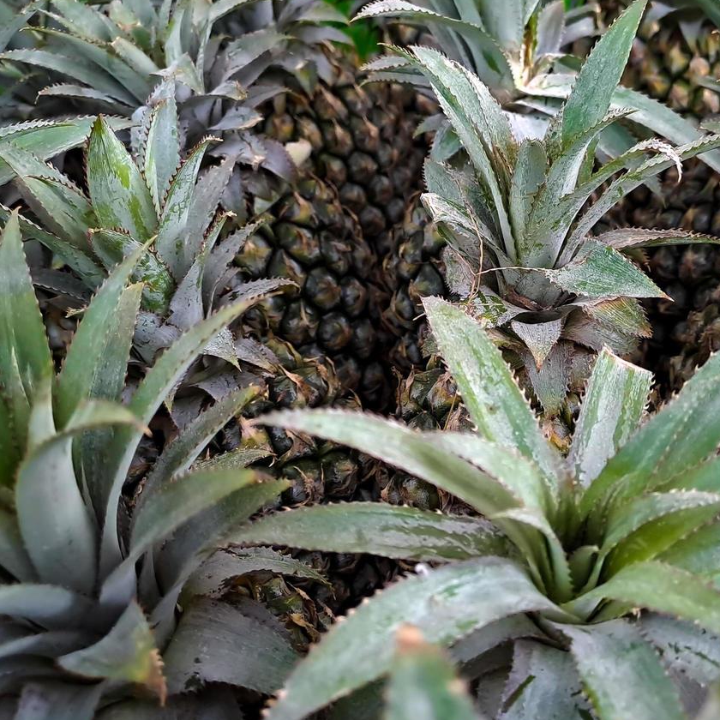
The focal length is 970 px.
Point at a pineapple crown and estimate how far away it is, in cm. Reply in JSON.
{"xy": [548, 216], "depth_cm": 42.3}
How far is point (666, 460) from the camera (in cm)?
35.1
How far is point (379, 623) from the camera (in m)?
0.302
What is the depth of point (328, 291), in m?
0.565
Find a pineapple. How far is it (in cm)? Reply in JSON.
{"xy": [192, 287], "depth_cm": 44.6}
